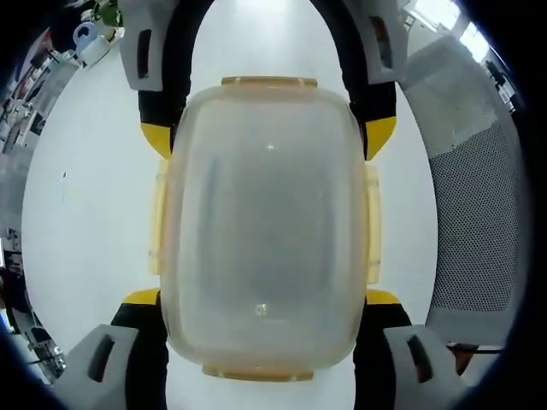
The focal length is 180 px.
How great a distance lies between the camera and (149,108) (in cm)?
6.8

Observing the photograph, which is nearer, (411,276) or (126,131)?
(411,276)

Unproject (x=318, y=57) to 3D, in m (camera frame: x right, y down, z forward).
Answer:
(0.073, -0.221, 0.192)

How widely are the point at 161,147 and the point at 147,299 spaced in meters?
0.090

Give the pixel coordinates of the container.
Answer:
(266, 226)

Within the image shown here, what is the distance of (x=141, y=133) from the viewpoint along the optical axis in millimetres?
172

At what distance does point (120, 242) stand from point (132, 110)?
0.186m

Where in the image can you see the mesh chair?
(479,214)

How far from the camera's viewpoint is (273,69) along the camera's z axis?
18.5 centimetres

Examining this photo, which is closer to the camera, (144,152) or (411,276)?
(411,276)

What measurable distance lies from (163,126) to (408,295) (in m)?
0.263

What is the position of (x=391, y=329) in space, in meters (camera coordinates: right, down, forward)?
(0.054, 0.054, 0.052)

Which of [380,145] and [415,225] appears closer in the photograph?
[380,145]

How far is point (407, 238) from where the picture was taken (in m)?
0.150

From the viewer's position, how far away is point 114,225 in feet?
0.503

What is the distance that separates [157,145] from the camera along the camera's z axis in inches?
3.68

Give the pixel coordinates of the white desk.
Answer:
(85, 205)

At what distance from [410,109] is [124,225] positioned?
0.415 metres

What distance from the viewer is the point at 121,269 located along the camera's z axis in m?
0.145

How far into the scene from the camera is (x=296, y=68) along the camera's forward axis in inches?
7.30
